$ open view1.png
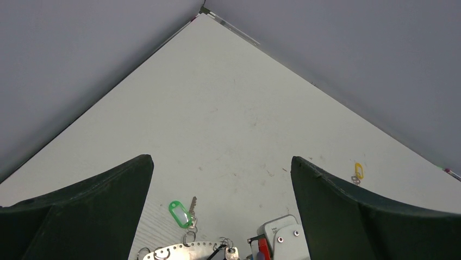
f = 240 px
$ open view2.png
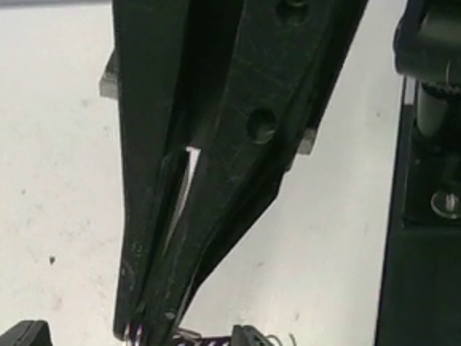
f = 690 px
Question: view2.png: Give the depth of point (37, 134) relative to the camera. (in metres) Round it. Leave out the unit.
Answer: 0.71

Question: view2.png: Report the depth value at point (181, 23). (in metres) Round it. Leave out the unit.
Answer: 0.18

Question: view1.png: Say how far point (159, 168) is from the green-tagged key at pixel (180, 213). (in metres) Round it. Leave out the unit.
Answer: 0.09

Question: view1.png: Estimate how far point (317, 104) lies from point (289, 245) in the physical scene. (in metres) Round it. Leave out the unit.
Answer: 0.55

